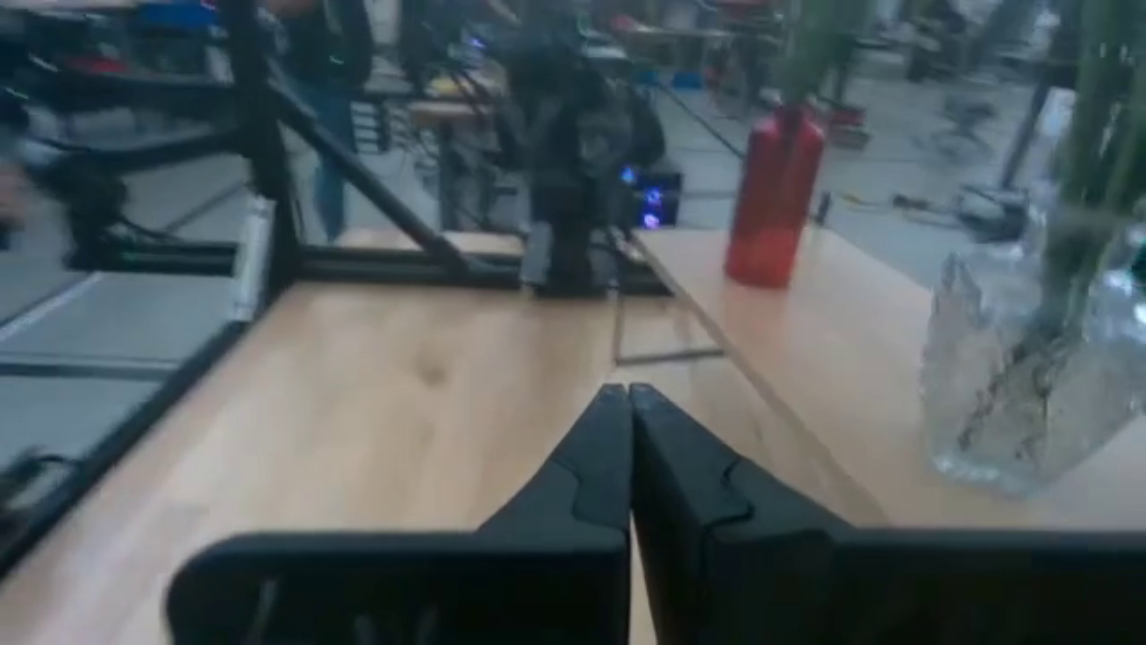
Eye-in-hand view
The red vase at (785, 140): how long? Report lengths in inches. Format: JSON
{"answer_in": 5.0}
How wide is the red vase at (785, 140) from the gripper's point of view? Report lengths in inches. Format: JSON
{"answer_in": 2.0}
